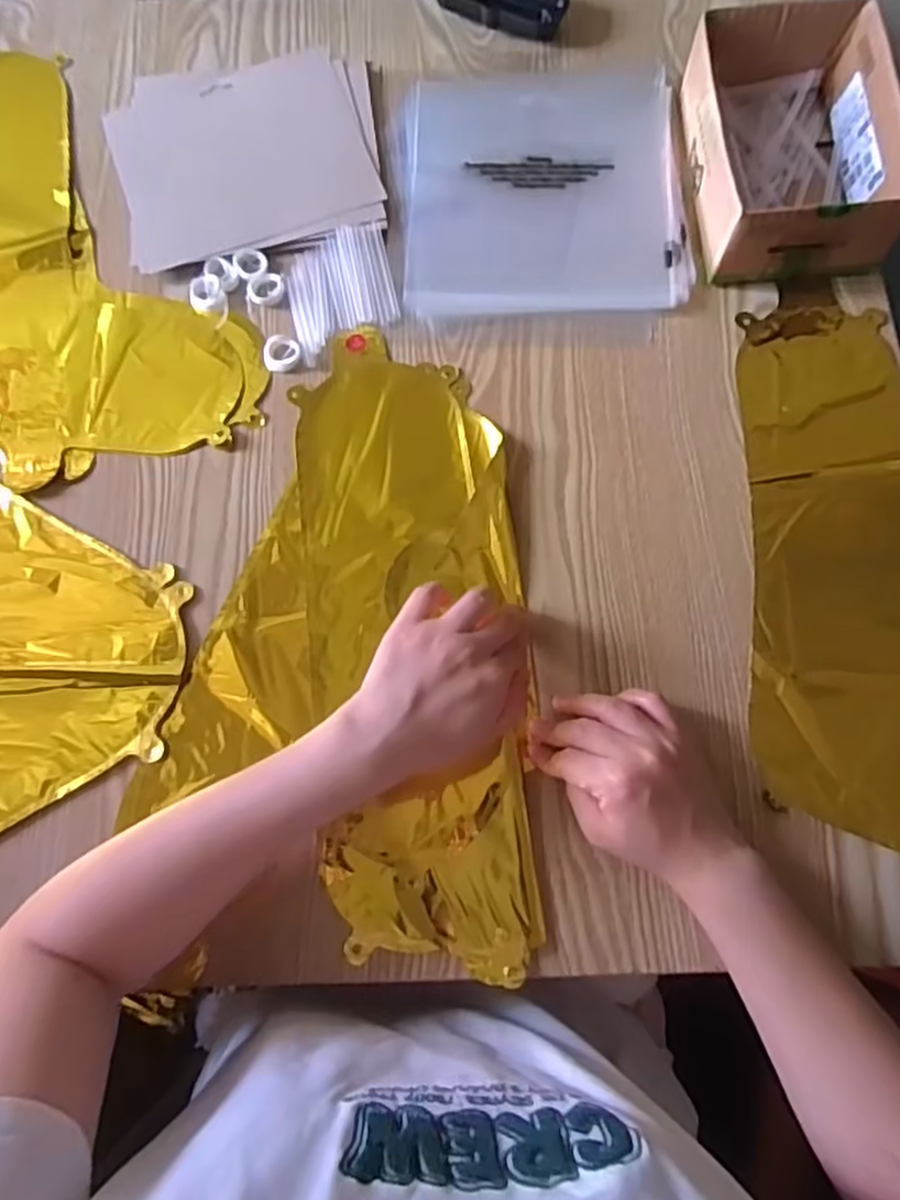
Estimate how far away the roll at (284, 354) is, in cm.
52.8
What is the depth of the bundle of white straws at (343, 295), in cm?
54.0
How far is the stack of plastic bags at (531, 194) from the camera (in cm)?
56.1
